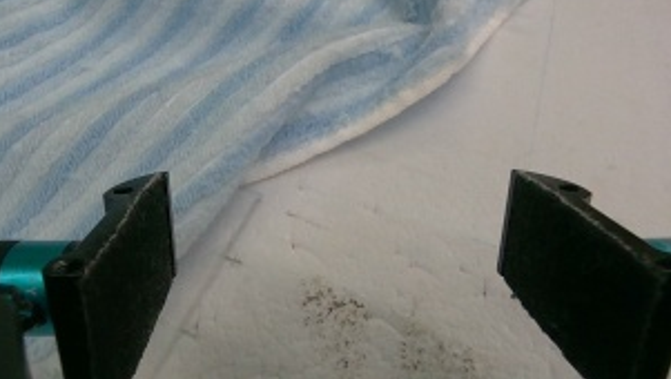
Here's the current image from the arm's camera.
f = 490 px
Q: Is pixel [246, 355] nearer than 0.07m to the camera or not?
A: No.
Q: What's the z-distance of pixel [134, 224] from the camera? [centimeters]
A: 7.7cm.
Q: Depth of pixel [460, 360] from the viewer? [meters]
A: 0.124m.
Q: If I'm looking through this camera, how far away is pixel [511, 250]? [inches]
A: 4.0in.
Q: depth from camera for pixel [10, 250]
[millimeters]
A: 71mm.
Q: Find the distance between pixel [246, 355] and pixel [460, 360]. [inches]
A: 2.1in.
